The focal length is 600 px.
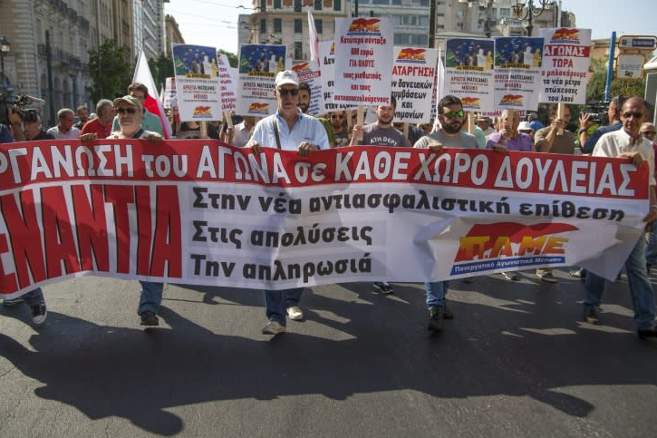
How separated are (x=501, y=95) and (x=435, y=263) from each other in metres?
3.93

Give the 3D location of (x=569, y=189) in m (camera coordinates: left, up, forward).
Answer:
(-2.02, 0.25, 5.08)

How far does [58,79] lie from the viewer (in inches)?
2100

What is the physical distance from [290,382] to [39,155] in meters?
2.71

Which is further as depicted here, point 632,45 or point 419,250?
point 632,45

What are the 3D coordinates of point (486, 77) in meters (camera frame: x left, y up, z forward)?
(-2.07, 1.86, 7.95)

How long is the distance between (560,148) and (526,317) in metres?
3.57

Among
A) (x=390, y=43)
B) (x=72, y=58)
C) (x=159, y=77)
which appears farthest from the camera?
(x=159, y=77)

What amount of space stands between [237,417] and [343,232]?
190 cm

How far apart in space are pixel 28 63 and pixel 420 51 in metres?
45.4

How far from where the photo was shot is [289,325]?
17.2ft

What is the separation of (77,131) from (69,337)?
568 centimetres

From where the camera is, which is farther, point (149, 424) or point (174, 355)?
point (174, 355)

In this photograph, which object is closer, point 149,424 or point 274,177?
point 149,424

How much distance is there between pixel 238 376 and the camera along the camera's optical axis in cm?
411

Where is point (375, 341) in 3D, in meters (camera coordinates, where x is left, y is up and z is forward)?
(-0.38, -0.98, 4.86)

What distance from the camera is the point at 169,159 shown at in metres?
4.92

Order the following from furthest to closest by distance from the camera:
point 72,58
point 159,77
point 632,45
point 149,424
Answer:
point 159,77
point 72,58
point 632,45
point 149,424

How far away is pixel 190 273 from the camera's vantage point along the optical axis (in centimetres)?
489

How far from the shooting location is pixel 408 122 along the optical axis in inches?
318

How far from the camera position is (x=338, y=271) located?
4.97m

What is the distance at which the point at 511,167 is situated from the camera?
16.7 feet

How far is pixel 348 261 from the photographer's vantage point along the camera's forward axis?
498cm
